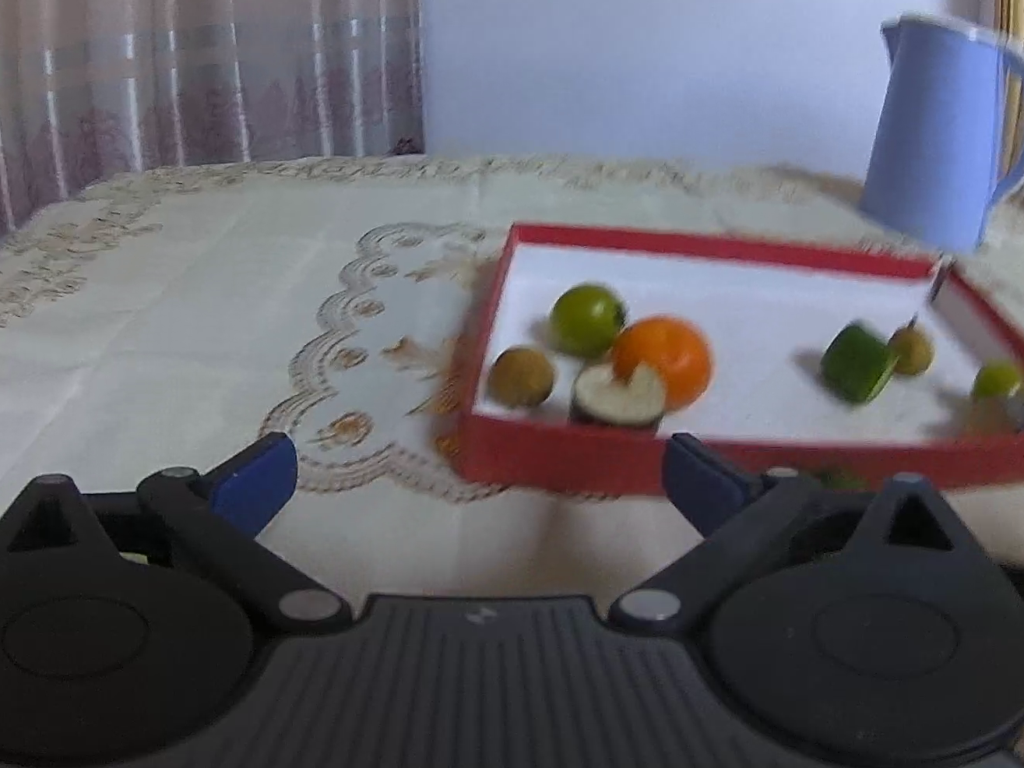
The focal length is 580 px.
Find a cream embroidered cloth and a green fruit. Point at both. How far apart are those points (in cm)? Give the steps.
Cream embroidered cloth: pixel (170, 315), depth ≈ 31.6 cm
Green fruit: pixel (585, 322), depth ≈ 26.6 cm
Offset in the image plane ≈ 23.6 cm
Depth offset = 31.6 − 26.6 = 5.0 cm
Distance = √(offset in the image plane² + depth offset²) = √(23.6² + 5.0²) = 24.1 cm
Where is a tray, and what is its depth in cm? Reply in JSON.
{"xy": [771, 304], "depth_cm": 32.7}
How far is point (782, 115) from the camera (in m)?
1.016
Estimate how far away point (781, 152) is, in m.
1.050
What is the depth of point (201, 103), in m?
0.857
